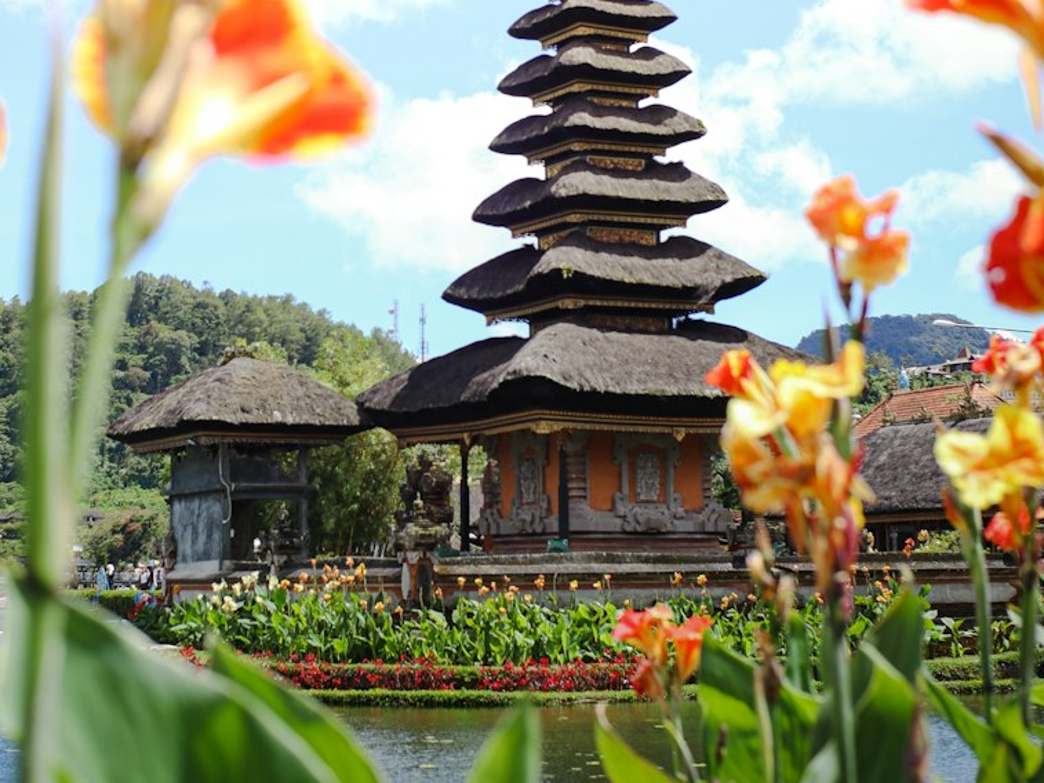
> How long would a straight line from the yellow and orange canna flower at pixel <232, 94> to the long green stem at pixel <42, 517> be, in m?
The distance is about 0.178 m.
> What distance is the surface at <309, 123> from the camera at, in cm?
The surface at <309, 123> sits about 88.9 cm away.
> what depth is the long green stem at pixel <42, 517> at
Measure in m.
Approximately 0.768 m.
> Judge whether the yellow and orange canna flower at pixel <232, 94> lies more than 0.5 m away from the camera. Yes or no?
yes
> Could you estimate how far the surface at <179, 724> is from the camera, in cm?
About 93.6 cm.
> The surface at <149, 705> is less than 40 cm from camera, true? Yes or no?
no
